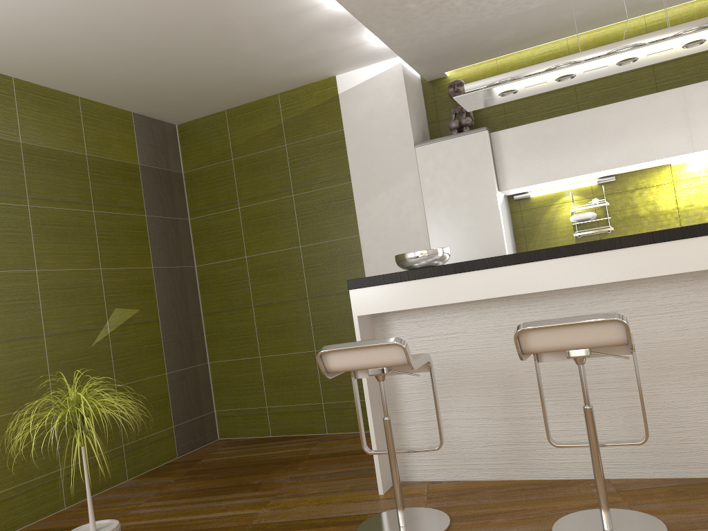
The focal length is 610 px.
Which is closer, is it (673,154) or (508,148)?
(673,154)

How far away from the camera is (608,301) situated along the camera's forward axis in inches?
115

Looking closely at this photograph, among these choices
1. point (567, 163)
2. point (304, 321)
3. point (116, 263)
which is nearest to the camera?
point (567, 163)

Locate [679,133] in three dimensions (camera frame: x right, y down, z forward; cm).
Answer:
(209, -85, 393)

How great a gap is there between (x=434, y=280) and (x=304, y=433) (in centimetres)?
238

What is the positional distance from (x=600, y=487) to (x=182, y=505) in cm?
232

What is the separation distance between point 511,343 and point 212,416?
303 centimetres

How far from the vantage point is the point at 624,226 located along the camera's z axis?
4370mm

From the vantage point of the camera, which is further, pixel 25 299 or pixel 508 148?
pixel 508 148

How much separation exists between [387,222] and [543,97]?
4.91 ft

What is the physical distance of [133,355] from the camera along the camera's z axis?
4508mm

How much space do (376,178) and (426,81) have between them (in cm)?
98

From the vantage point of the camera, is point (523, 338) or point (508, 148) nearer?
point (523, 338)

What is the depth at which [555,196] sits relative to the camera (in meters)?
4.56

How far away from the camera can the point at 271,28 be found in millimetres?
3789

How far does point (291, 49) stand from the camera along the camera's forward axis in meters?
4.14

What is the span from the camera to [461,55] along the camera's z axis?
14.7 feet

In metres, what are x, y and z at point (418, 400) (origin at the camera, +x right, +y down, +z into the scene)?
(0.35, 0.73, 3.32)

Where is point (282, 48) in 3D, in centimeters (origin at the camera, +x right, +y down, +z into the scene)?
(-48, -145, 410)

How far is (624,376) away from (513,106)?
2477 millimetres

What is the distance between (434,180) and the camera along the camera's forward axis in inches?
175

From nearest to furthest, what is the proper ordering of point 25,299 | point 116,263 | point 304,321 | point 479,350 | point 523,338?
1. point 523,338
2. point 479,350
3. point 25,299
4. point 116,263
5. point 304,321

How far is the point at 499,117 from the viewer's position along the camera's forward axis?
4.72 metres
